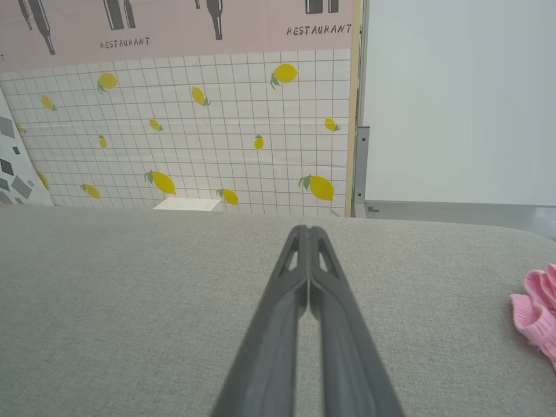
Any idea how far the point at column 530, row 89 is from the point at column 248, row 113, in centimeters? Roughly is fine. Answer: 86 cm
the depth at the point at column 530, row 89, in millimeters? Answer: 789 mm
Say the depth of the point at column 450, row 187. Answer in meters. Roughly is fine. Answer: 0.98 m
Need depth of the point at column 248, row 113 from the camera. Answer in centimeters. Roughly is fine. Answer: 88 cm
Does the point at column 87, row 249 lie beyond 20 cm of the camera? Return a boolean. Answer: true
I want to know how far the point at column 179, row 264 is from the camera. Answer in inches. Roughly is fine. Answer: 14 in
